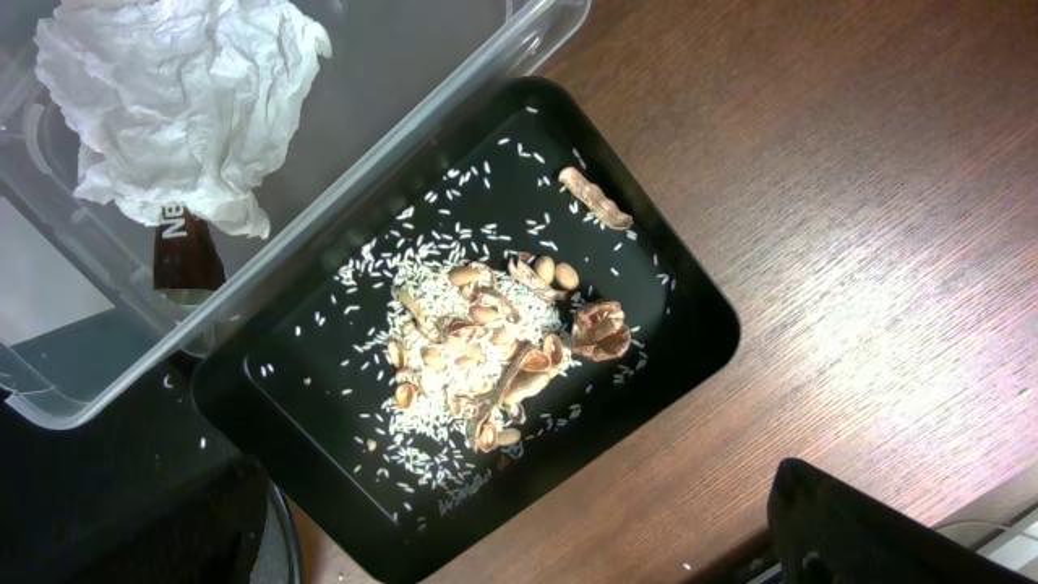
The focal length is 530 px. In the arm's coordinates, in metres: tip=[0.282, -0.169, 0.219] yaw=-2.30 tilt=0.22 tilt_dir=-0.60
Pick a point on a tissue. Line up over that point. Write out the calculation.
Tissue: pixel (174, 75)
Where the gripper would land: (527, 270)
Error right in the picture ~ -0.163 m
Error up in the picture ~ 0.100 m
Picture right, in the arm's axes = (cos(yaw), sin(yaw)) = (cos(-2.30), sin(-2.30)) = (-0.666, -0.746)
Picture up, in the arm's axes = (-sin(yaw), cos(yaw)) = (0.746, -0.666)
Move = error right * picture right + error up * picture up = -0.163 * (-0.666, -0.746) + 0.100 * (0.746, -0.666) = (0.183, 0.055) m
New position = tip + move = (0.282, -0.169) + (0.183, 0.055) = (0.465, -0.114) m
Distance to move = sqrt(0.183**2 + 0.055**2) = 0.191 m
Lined up before the move (within 0.02 m)? 0.191 >= 0.02, so no
